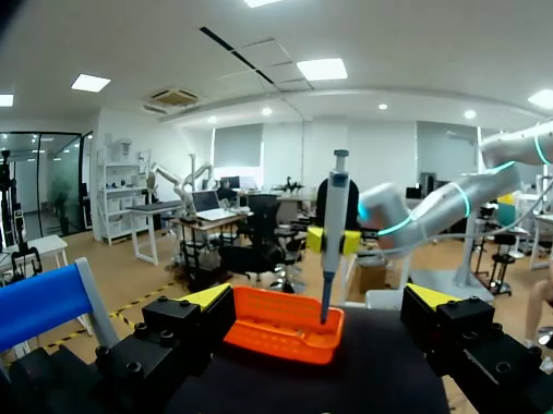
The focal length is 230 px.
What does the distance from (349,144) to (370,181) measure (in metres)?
0.957

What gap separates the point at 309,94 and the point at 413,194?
3003 mm

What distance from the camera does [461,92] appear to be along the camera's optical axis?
239.4 cm

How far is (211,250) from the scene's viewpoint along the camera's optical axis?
8.521 feet

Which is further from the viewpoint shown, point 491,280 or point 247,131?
point 247,131

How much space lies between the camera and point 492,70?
4.824 ft

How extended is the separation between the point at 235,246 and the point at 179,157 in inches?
184.67

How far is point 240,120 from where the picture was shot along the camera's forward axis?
17.366ft

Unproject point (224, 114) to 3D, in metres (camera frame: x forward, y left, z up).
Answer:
(4.808, 1.226, 2.025)

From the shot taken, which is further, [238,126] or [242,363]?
[238,126]

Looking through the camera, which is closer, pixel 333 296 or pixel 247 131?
pixel 333 296

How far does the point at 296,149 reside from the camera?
5387 millimetres

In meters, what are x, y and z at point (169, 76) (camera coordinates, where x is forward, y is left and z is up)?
(2.748, 1.653, 1.855)

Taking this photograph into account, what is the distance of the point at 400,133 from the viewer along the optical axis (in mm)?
4439

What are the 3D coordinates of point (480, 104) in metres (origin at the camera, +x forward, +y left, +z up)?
(2.365, -3.206, 1.709)

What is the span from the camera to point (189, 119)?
15.871 feet

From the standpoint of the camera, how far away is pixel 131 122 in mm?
4006

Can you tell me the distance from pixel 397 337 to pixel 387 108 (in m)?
4.417

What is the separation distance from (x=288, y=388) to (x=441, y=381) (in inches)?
11.74

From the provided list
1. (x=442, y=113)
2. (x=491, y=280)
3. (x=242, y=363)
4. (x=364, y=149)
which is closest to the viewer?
(x=242, y=363)

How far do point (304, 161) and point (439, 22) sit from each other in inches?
169.80

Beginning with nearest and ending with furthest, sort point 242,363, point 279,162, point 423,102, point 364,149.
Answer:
point 242,363 → point 423,102 → point 364,149 → point 279,162

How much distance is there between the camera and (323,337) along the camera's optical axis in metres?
0.493
